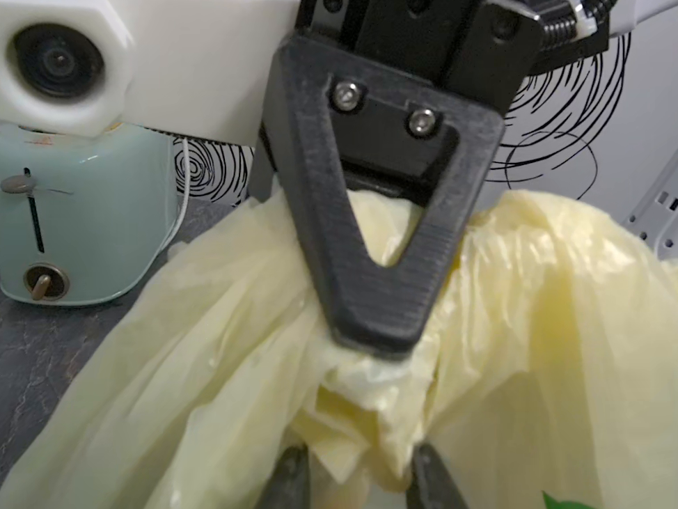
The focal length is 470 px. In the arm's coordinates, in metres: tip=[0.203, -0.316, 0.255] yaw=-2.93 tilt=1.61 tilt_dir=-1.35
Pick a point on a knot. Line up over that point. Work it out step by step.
Knot: at (361, 406)
Spot straight below the gripper: (356, 464)
Gap right in the picture ≈ -0.001 m
Gap up in the picture ≈ -0.006 m (measured parallel to the ground, though from here the point appears above the landing spot)
Picture right, in the arm's axes = (cos(yaw), sin(yaw)) = (cos(-2.93), sin(-2.93)) = (-0.978, -0.210)
Picture up, in the arm's axes = (-sin(yaw), cos(yaw)) = (0.210, -0.978)
Move = gap right × picture right + gap up × picture up = -0.001 × (-0.978, -0.210) + (-0.006) × (0.210, -0.978) = (0.000, 0.006) m
Target = tip + move = (0.203, -0.316) + (0.000, 0.006) = (0.203, -0.310) m
Distance to move = √(0.000² + 0.006²) = 0.006 m
Lined up before moving (within 0.02 m)? 0.006 < 0.02, so yes
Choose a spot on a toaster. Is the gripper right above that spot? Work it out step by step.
Toaster: at (69, 226)
Spot straight below the gripper: (356, 464)
Gap right in the picture ≈ -0.248 m
Gap up in the picture ≈ 0.317 m
Picture right, in the arm's axes = (cos(yaw), sin(yaw)) = (cos(-2.93), sin(-2.93)) = (-0.978, -0.210)
Picture up, in the arm's axes = (-sin(yaw), cos(yaw)) = (0.210, -0.978)
Move = gap right × picture right + gap up × picture up = -0.248 × (-0.978, -0.210) + 0.317 × (0.210, -0.978) = (0.309, -0.258) m
Target = tip + move = (0.203, -0.316) + (0.309, -0.258) = (0.512, -0.574) m
Distance to move = √(0.309² + (-0.258)²) = 0.403 m
Lined up (within 0.02 m)? 0.403 ≥ 0.02, so no
